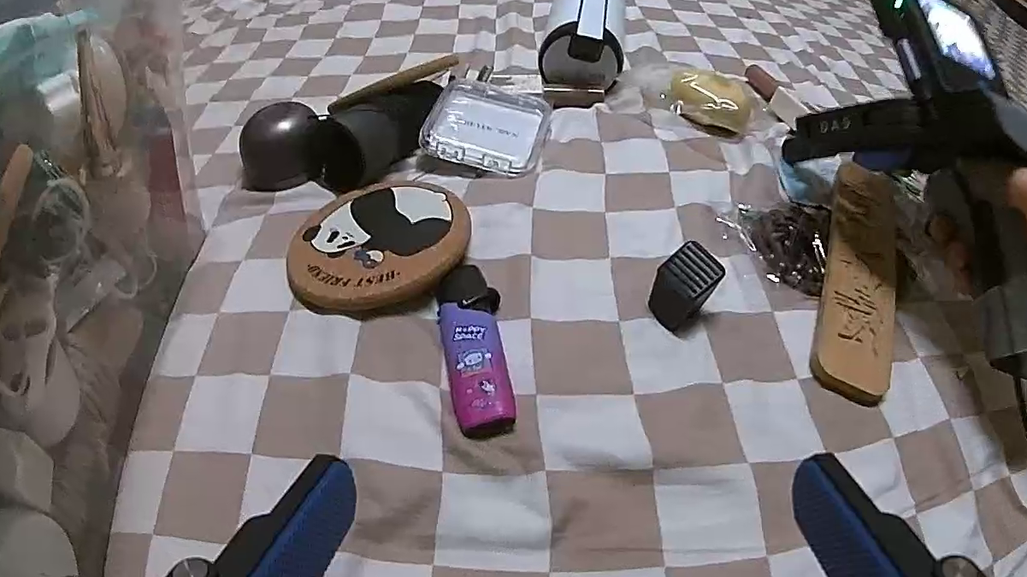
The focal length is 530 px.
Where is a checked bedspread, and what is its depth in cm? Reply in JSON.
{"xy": [575, 545], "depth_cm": 17.0}
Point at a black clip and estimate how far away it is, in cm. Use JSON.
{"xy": [687, 285], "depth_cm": 22.4}
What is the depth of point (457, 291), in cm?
23.2
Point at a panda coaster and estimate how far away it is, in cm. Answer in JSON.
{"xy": [379, 246], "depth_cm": 24.2}
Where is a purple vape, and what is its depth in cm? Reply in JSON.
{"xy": [477, 357], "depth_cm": 20.8}
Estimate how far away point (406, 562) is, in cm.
15.9
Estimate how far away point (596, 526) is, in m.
0.175
